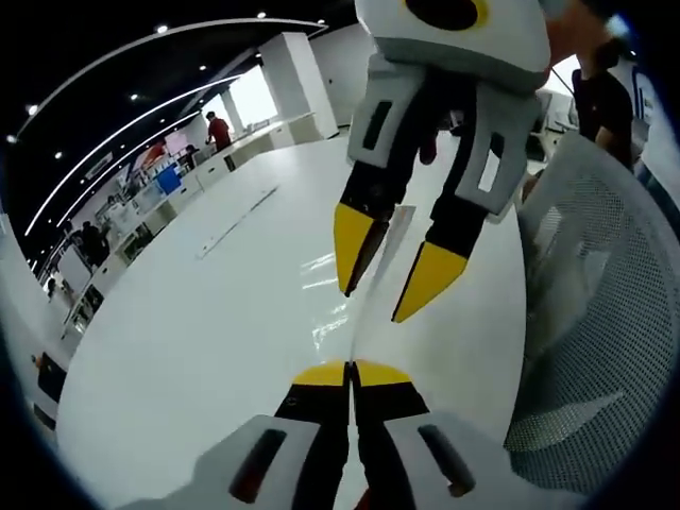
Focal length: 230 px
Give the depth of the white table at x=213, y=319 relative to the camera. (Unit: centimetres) About 28.8 centimetres
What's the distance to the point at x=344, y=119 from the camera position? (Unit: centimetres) About 443.3 centimetres
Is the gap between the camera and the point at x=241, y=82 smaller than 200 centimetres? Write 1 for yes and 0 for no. 0
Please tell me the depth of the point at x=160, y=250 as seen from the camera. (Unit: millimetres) About 580 millimetres
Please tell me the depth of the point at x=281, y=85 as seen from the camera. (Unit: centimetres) About 334.6 centimetres
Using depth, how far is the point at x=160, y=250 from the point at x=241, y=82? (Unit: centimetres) About 582.2 centimetres
